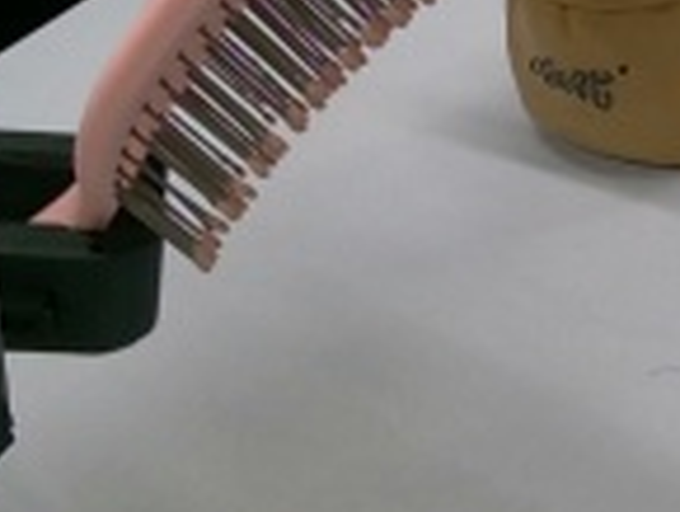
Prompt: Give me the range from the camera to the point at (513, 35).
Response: 31.3 cm.

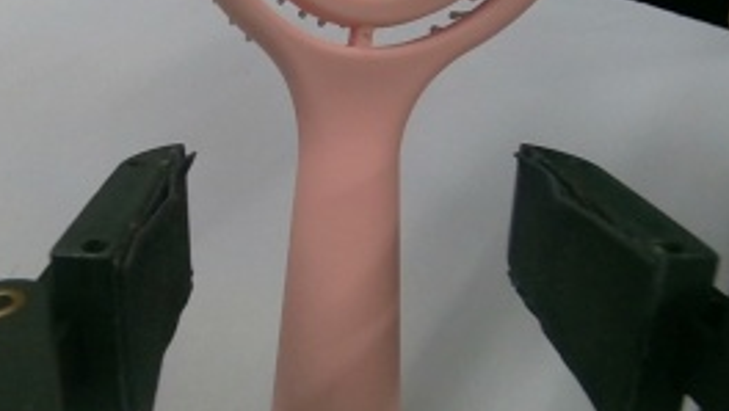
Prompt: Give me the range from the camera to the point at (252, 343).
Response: 20.1 cm.

